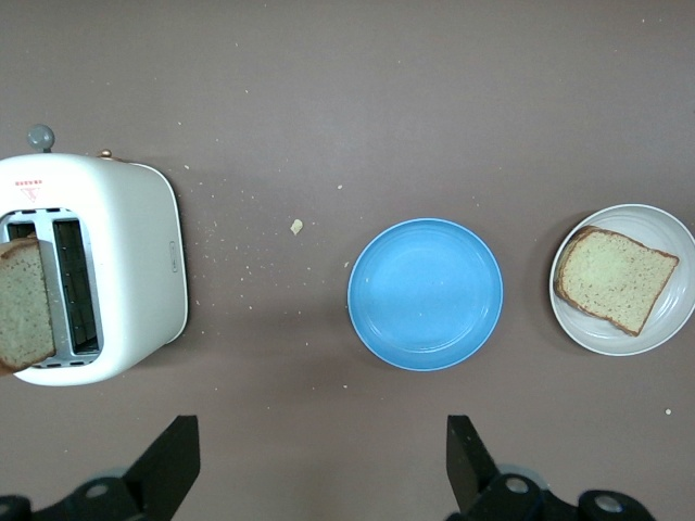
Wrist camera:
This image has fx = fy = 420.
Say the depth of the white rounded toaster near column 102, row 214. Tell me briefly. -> Around 38.3 cm.
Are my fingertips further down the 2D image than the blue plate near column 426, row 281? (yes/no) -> Yes.
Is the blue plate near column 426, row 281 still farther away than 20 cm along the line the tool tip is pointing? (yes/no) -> Yes
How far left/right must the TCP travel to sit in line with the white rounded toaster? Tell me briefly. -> For the white rounded toaster: 21.8 cm to the left.
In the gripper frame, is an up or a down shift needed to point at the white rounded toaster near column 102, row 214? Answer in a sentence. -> In the gripper frame, the vertical direction toward the white rounded toaster near column 102, row 214 is up.
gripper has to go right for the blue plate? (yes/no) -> Yes
